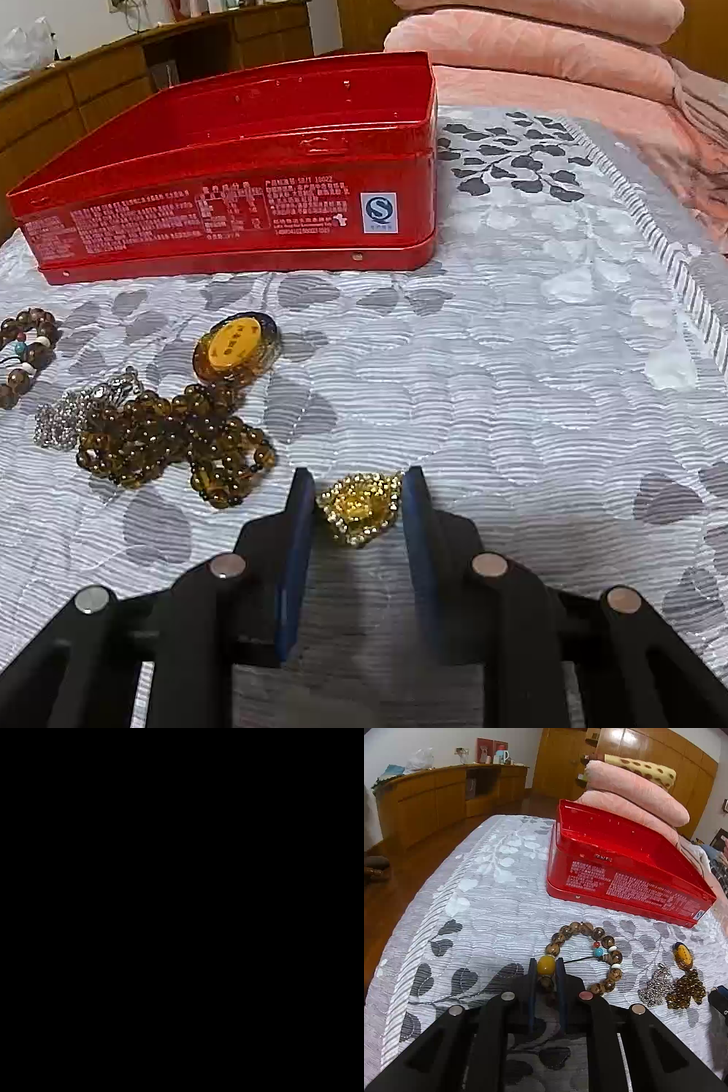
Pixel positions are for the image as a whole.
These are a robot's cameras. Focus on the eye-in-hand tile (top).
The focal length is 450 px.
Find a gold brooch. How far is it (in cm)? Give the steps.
Position in the image: (359, 507)
Endpoints: (348, 475), (386, 530)
Apparent size = sqrt((386 - 348)**2 + (530 - 475)**2) = 67 px
Actual size ~ 1.9 cm
Depth = focal length * actual size / apparent size = 450 * 1.9 / 67 = 12.8 cm
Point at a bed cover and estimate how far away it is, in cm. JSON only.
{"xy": [539, 370], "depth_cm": 15.2}
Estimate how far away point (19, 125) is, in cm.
100.1
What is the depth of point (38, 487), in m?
0.136
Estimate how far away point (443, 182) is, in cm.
25.9
